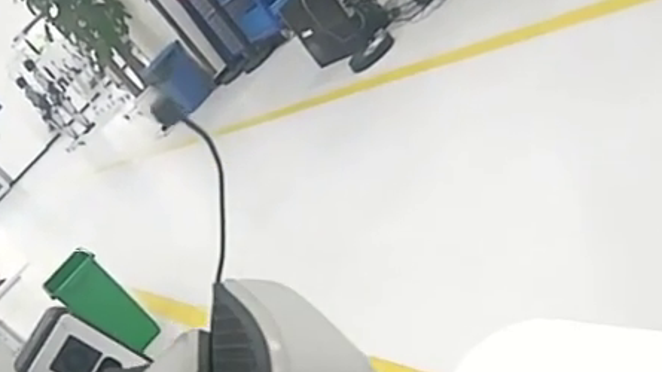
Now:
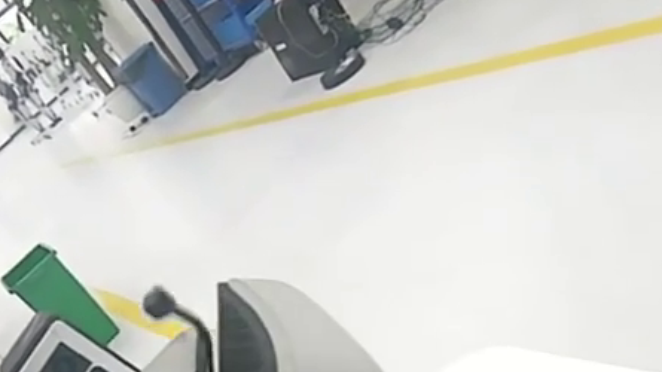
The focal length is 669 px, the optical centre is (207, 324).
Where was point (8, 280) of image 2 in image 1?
[49, 286]
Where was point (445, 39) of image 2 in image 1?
[476, 10]
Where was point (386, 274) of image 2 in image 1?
[426, 256]
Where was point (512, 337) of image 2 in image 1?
[561, 311]
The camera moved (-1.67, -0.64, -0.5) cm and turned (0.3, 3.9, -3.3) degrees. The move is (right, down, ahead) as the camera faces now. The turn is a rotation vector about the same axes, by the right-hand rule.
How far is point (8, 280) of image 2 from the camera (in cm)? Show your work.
Match in image 1: (49, 286)
Lens distortion: small
Without the rotation = (49, 286) rotated by (-0.3, -3.9, 3.3) degrees = (3, 278)
Disparity in x = 3 − 8 = -5 px, too small to triangulate
Depth ≈ 256.7 cm
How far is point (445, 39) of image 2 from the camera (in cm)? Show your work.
Match in image 1: (476, 10)
Lens distortion: small
Without the rotation = (476, 10) rotated by (-0.3, -3.9, 3.3) degrees = (441, 36)
Disparity in x = 441 − 445 = -4 px, too small to triangulate
Depth ≈ 297.1 cm
